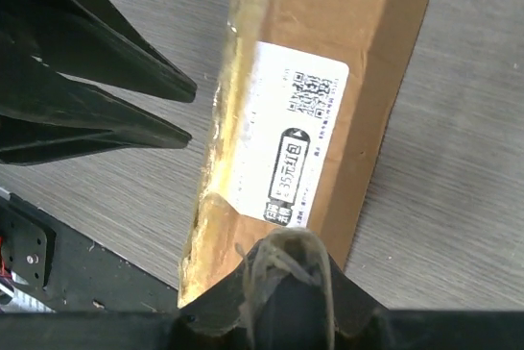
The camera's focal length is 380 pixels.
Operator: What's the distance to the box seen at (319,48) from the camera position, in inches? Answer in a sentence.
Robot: The box seen at (319,48) appears at a camera distance of 5.8in.
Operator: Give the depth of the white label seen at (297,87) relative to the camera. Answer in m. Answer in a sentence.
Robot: The camera is separated from the white label seen at (297,87) by 0.154m.
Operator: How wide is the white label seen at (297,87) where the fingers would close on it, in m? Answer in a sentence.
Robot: The physical width of the white label seen at (297,87) comes out to 0.039m.
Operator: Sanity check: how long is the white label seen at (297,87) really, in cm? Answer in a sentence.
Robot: At full length, the white label seen at (297,87) measures close to 7.3cm.
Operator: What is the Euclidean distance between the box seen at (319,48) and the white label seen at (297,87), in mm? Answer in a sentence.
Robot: The 3D distance between the box seen at (319,48) and the white label seen at (297,87) comes to 17mm.
